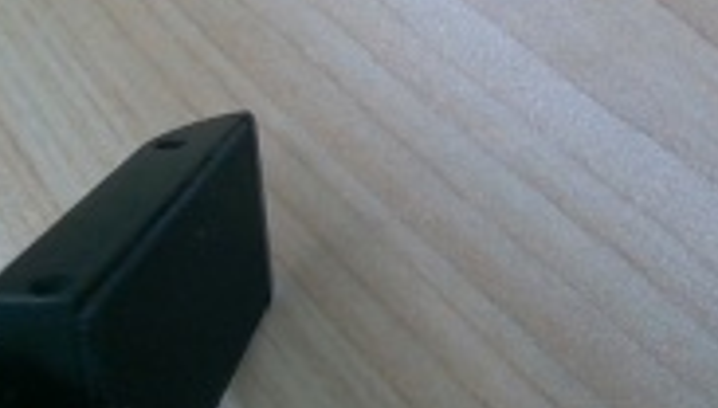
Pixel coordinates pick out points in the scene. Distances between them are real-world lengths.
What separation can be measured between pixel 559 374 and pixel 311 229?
35 mm

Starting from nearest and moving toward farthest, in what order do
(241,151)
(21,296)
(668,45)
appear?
1. (21,296)
2. (241,151)
3. (668,45)

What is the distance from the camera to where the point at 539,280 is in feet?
0.34

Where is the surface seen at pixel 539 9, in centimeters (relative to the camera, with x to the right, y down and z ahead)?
(2.5, -2.7, 11.6)

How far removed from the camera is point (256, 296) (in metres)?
0.10

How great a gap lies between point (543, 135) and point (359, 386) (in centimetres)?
3.8

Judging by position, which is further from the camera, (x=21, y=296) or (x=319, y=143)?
(x=319, y=143)

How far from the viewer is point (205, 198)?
79 mm

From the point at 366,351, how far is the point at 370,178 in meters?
0.02

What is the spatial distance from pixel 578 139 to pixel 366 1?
36 millimetres

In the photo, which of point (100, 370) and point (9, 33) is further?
point (9, 33)

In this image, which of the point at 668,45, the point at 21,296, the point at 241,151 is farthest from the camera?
the point at 668,45

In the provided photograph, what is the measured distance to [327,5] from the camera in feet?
0.40

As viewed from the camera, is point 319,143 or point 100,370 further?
point 319,143

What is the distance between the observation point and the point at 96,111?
12.0 cm

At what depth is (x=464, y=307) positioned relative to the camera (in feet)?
0.34

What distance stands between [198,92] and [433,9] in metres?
0.03

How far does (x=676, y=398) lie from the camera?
0.10 meters

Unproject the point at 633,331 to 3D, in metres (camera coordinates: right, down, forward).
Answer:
(0.032, 0.015, 0.098)

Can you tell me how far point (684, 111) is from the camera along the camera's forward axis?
10.7 cm

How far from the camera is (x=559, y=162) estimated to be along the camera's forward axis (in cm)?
10.8

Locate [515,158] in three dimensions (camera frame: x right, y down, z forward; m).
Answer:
(0.020, -0.006, 0.109)

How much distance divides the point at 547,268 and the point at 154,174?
0.05 meters
